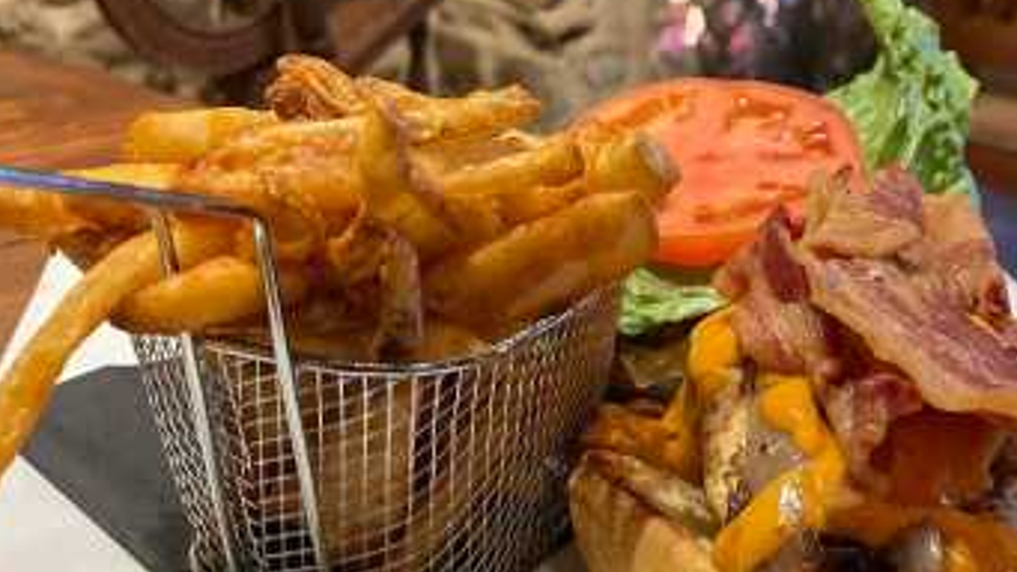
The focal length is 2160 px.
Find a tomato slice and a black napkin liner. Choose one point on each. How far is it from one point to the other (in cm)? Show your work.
Tomato slice: pixel (732, 156), depth ≈ 55.6 cm
Black napkin liner: pixel (147, 501), depth ≈ 44.9 cm
Offset in the image plane ≈ 14.7 cm
Depth offset = 55.6 - 44.9 = 10.7 cm
Distance = √(offset in the image plane² + depth offset²) = √(14.7² + 10.7²) = 18.2 cm
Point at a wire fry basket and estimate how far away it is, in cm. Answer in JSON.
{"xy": [380, 475], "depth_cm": 40.1}
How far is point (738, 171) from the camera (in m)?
0.549
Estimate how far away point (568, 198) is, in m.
0.424
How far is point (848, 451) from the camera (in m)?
0.383
